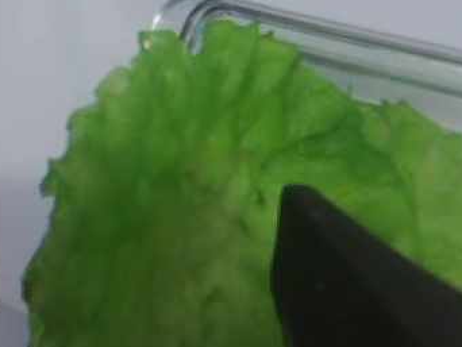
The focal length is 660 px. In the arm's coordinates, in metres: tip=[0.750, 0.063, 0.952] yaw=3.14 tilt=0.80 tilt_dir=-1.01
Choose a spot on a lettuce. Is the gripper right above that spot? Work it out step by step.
Lettuce: pixel (156, 334)
Going straight down, the gripper lands at: (214, 245)
Error right in the image ≈ -0.011 m
Error up in the image ≈ -0.019 m
Image right, in the arm's axes = (cos(yaw), sin(yaw)) = (cos(3.14), sin(3.14)) = (-1.000, 0.002)
Image up, in the arm's axes = (-sin(yaw), cos(yaw)) = (-0.002, -1.000)
Move = error right × image right + error up × image up = -0.011 × (-1.000, 0.002) + (-0.019) × (-0.002, -1.000) = (0.011, 0.019) m
Goal = tip + move = (0.750, 0.063) + (0.011, 0.019) = (0.761, 0.082) m
Distance to move = √(0.011² + 0.019²) = 0.022 m
Lined up (within 0.02 m)? 0.022 ≥ 0.02, so no
